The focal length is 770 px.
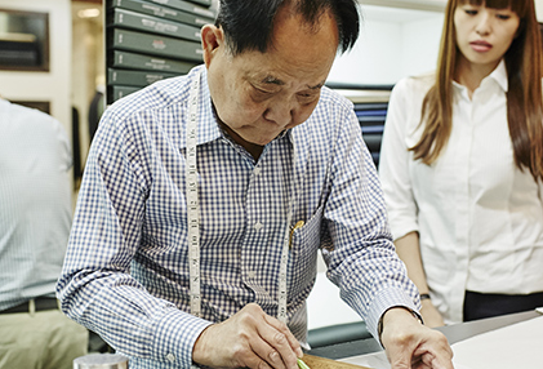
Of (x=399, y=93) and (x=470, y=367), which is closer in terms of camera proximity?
(x=470, y=367)

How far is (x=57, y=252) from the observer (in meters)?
2.33

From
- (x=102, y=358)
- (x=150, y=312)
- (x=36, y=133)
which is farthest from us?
(x=36, y=133)

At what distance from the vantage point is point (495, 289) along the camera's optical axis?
7.69 feet

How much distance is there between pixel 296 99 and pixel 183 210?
1.04 feet

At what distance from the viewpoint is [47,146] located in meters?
2.30

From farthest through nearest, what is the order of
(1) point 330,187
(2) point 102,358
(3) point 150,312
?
(1) point 330,187 > (3) point 150,312 > (2) point 102,358

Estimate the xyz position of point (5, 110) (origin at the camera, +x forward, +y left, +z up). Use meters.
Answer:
(2.21, 0.77, 0.22)

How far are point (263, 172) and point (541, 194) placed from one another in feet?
3.94

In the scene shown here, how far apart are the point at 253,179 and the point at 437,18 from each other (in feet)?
5.23

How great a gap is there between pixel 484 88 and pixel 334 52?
1.21 m

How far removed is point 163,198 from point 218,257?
166 mm

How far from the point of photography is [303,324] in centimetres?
168

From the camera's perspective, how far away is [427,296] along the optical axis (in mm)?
2329

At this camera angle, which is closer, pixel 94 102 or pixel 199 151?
pixel 199 151

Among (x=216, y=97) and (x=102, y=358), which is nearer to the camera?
(x=102, y=358)

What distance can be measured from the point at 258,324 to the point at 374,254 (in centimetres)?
42

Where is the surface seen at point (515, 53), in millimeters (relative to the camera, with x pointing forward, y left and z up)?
(2414, -763, 410)

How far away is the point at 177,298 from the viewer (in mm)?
1520

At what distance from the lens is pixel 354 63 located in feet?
9.50

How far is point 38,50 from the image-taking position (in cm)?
230

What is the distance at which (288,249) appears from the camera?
1.58 meters

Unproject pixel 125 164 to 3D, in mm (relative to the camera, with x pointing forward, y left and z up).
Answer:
(1449, 277, 38)
